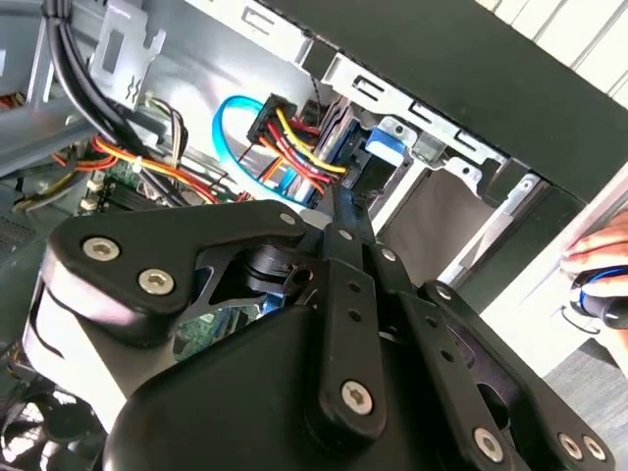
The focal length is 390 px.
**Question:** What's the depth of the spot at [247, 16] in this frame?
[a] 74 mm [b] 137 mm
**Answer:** [b]

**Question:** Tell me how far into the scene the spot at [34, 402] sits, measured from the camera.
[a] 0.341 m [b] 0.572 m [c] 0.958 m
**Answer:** [a]

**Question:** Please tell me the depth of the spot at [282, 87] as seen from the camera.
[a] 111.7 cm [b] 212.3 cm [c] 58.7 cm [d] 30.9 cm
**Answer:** [d]

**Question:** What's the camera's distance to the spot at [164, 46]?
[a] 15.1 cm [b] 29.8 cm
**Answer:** [b]

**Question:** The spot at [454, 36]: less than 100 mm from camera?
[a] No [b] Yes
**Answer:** [a]

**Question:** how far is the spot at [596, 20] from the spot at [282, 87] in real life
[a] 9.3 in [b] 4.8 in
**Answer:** [a]

